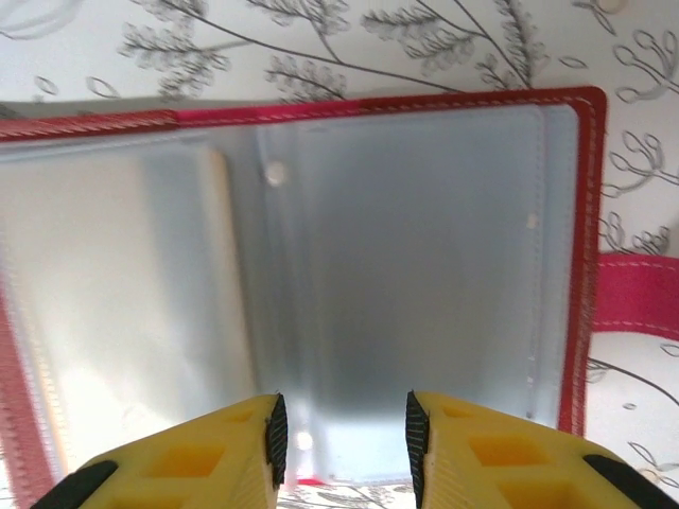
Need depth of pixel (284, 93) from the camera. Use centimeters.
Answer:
9.9 cm
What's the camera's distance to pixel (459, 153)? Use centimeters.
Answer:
9.8 cm
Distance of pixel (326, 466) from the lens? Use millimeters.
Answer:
110 mm
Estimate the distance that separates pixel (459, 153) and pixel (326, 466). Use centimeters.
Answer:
8.8 cm
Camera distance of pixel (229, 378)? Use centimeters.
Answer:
10.4 cm
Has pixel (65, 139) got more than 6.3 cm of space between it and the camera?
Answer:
yes
